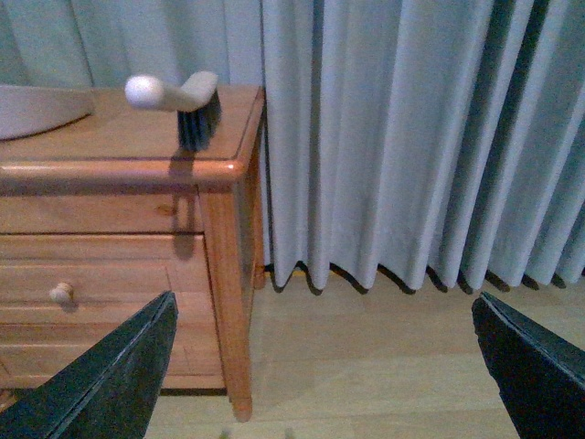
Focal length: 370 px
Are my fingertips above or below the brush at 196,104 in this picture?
The fingertips appear below the brush at 196,104 in the picture.

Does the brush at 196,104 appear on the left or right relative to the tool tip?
Left, judging by the image.

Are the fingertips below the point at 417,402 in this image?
No.

